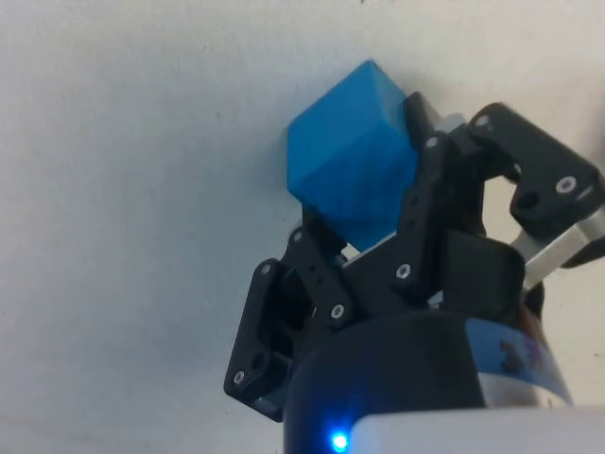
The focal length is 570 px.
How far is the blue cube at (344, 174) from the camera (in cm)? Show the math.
Physical span ~ 5.0 cm
Edge pixels: (311, 207), (403, 118)
Apparent span = sqrt((403 - 311)**2 + (207 - 118)**2) = 128 px
Depth = focal length * physical span / apparent span = 570 * 5.0 / 128 = 22.3 cm
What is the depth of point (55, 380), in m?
0.41
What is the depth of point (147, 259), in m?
0.33
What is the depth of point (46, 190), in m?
0.29
